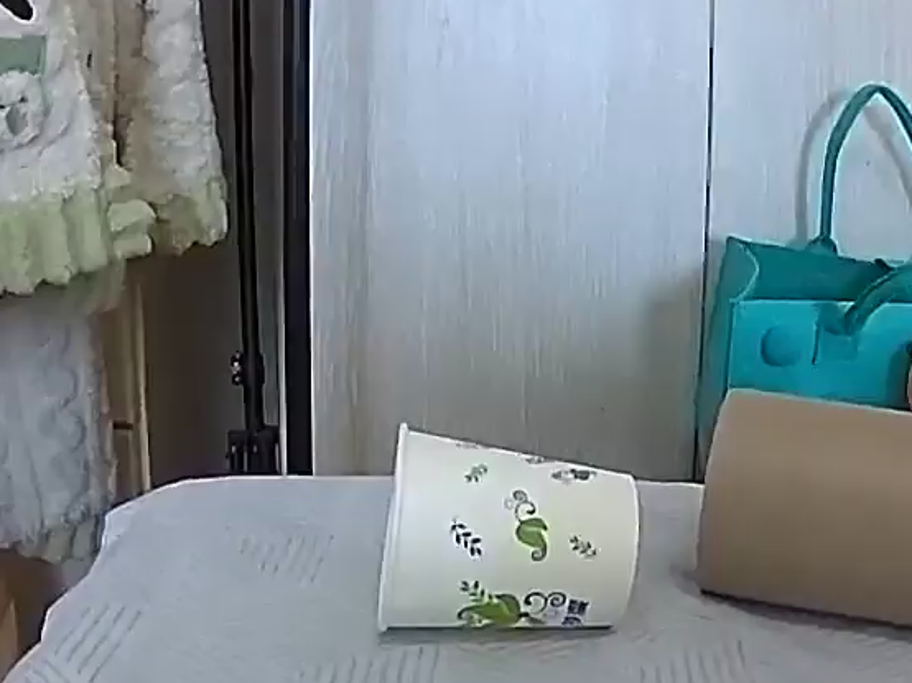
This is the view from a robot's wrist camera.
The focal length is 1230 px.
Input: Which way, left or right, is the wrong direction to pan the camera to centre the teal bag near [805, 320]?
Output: left
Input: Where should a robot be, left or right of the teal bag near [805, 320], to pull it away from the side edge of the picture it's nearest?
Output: left
